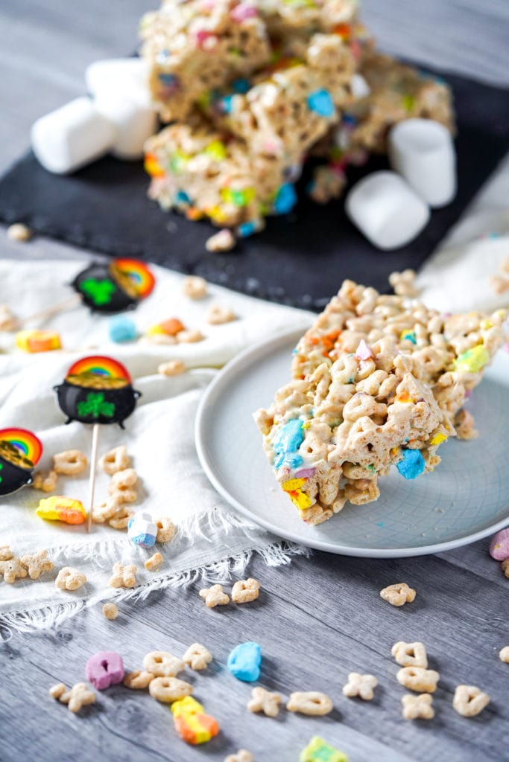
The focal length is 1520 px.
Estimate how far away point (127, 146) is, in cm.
65.9
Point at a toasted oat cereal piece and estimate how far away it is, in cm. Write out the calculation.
Location: (310, 703)
Endpoints: (288, 702), (332, 705)
Apparent span = sqrt((332 - 288)^2 + (705 - 702)^2) = 44 px
Real span ≈ 1.4 cm
Distance from the camera = focal length * real span / apparent span = 1520 * 1.4 / 44 = 48.4 cm
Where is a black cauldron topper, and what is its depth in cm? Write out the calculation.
Location: (97, 391)
Endpoints: (54, 388), (140, 394)
Apparent span = sqrt((140 - 54)^2 + (394 - 388)^2) = 86 px
Real span ≈ 3.1 cm
Distance from the camera = focal length * real span / apparent span = 1520 * 3.1 / 86 = 54.8 cm
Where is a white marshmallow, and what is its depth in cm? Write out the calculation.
Location: (425, 158)
Endpoints: (406, 120), (446, 203)
Apparent span = sqrt((446 - 406)^2 + (203 - 120)^2) = 92 px
Real span ≈ 3.8 cm
Distance from the camera = focal length * real span / apparent span = 1520 * 3.8 / 92 = 62.8 cm
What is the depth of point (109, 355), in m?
0.558
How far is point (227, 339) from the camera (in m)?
0.570
